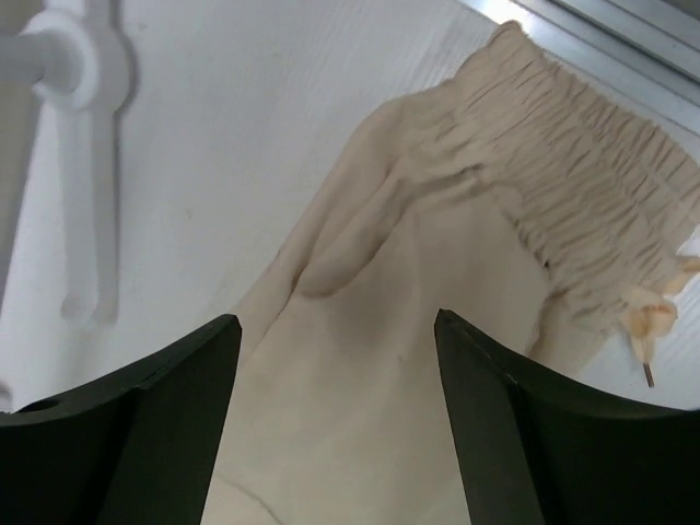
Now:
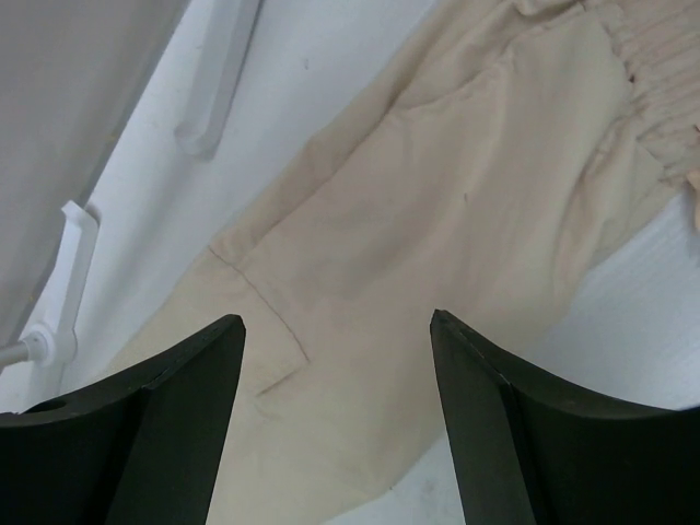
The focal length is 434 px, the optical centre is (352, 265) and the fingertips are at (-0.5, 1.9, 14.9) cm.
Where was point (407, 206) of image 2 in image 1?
[341, 372]
